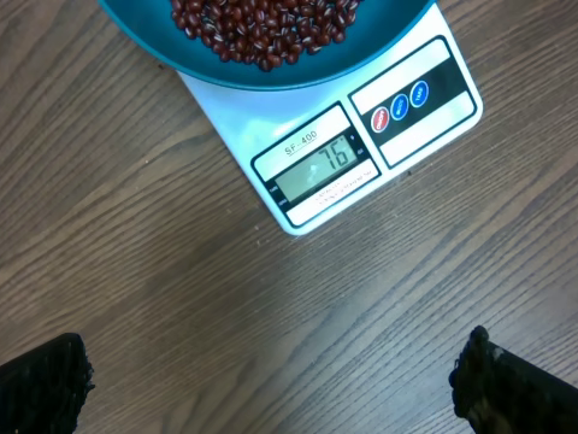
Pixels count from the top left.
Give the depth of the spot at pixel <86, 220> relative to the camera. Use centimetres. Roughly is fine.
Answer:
Approximately 27 centimetres.
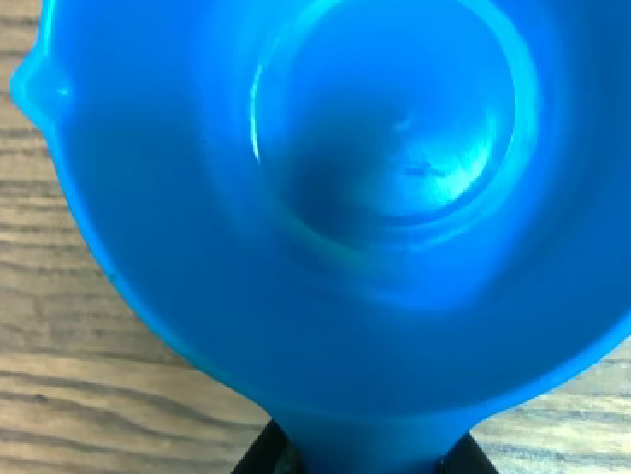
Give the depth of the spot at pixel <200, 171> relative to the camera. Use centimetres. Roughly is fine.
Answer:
Approximately 10 centimetres.
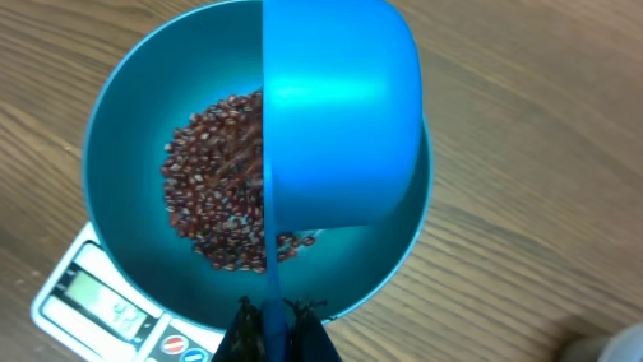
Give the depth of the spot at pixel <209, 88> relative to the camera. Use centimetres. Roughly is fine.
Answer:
Approximately 25 centimetres.
